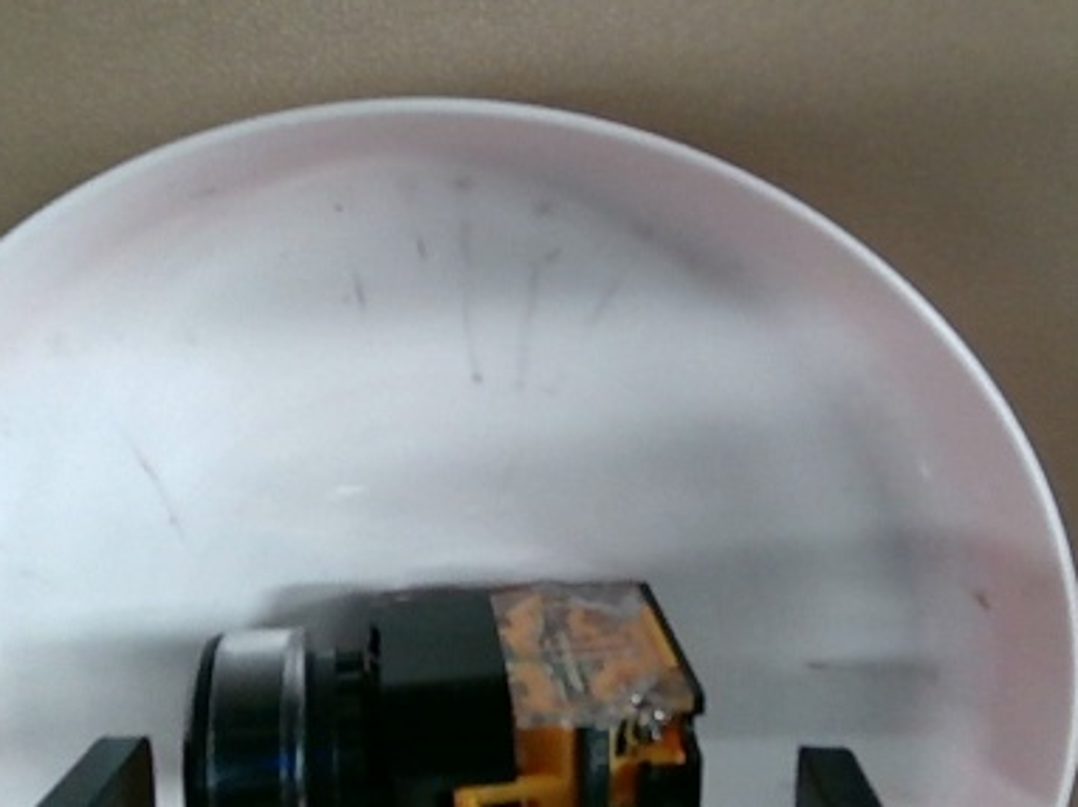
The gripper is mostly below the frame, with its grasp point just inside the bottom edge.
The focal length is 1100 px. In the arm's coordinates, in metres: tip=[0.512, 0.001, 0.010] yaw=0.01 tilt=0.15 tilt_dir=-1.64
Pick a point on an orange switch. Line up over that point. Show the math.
Orange switch: at (546, 802)
Spot straight below the gripper: (485, 772)
Offset right in the picture ≈ 0.010 m
Offset up in the picture ≈ 0.009 m (measured in the arm's xy plane; from this camera angle, the point appears below the landing spot)
Picture right, in the arm's axes = (cos(yaw), sin(yaw)) = (cos(0.01), sin(0.01)) = (1.000, 0.010)
Picture up, in the arm's axes = (-sin(yaw), cos(yaw)) = (-0.010, 1.000)
Move = offset right · picture right + offset up · picture up = 0.010 · (1.000, 0.010) + 0.009 · (-0.010, 1.000) = (0.010, 0.009) m
New position = tip + move = (0.512, 0.001) + (0.010, 0.009) = (0.522, 0.010) m
Distance to move = √(0.010² + 0.009²) = 0.013 m
Lined up before moving (within 0.02 m)? 0.013 < 0.02, so yes
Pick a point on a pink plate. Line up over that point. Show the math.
Pink plate: at (441, 342)
Spot straight below the gripper: (485, 772)
Offset right in the picture ≈ -0.005 m
Offset up in the picture ≈ 0.063 m
Picture right, in the arm's axes = (cos(yaw), sin(yaw)) = (cos(0.01), sin(0.01)) = (1.000, 0.010)
Picture up, in the arm's axes = (-sin(yaw), cos(yaw)) = (-0.010, 1.000)
Move = offset right · picture right + offset up · picture up = -0.005 · (1.000, 0.010) + 0.063 · (-0.010, 1.000) = (-0.006, 0.063) m
New position = tip + move = (0.512, 0.001) + (-0.006, 0.063) = (0.506, 0.064) m
Distance to move = √((-0.006)² + 0.063²) = 0.063 m
Lined up before moving (within 0.02 m)? 0.063 ≥ 0.02, so no
